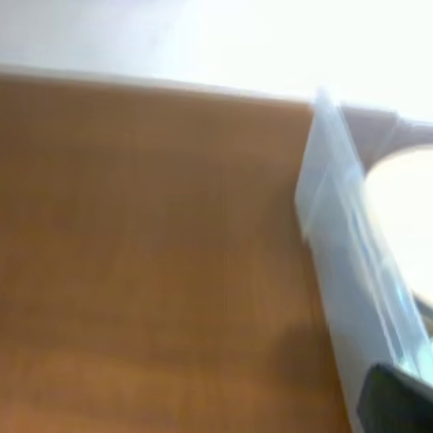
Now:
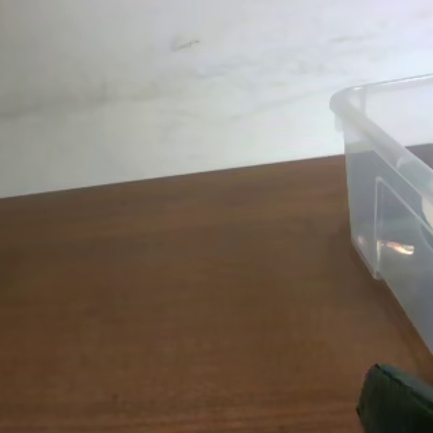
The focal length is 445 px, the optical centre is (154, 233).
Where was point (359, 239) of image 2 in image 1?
[300, 202]
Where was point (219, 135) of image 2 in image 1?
[201, 58]
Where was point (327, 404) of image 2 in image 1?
[238, 338]
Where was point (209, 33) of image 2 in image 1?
out of view
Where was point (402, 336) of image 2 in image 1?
[309, 293]
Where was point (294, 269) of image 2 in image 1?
[239, 215]
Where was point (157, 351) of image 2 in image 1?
[111, 270]
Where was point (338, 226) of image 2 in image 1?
[286, 180]
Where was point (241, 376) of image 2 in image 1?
[177, 304]
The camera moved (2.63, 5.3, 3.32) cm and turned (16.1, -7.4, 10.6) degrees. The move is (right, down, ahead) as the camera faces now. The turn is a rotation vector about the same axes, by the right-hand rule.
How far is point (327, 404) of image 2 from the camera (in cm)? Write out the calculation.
Match in image 1: (238, 338)
Lens distortion: small
With the camera's turn undone = (238, 338) rotated by (-16.1, 7.4, -10.6) degrees = (346, 463)
Parallax in y = 463 − 404 = 59 px
Pixels from centre = 463 − 233 = 230 px
Depth = (focal length × move down − pixels from centre × move ahead) / parallax = (445 × 5.3 − 230 × 3.32) / 59 = (2358.5 − 763.6) / 59 = 1594.9 / 59 = 27.0 cm
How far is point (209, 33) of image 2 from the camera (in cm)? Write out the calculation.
Match in image 1: out of view, so can't triangulate
Depth by eye ≈ 53.5 cm
